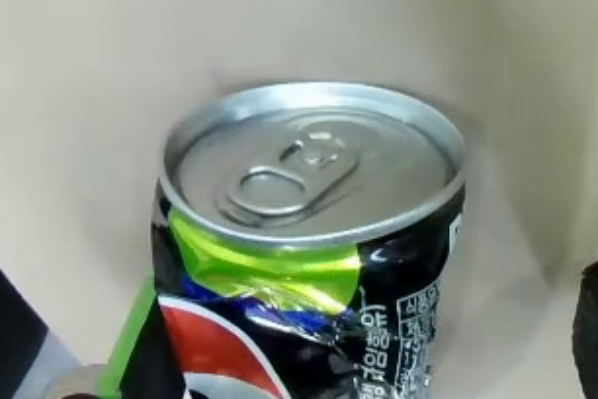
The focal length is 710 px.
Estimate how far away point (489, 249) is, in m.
0.148
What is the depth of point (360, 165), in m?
0.121
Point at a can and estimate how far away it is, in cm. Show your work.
Pixel: (309, 198)
Edge pixels: (163, 310), (436, 310)
Apparent size = 436 - 163 = 273 px
Real size ≈ 4.8 cm
Distance from the camera = focal length × real size / apparent size = 710 × 4.8 / 273 = 12.5 cm
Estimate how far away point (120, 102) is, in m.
0.150
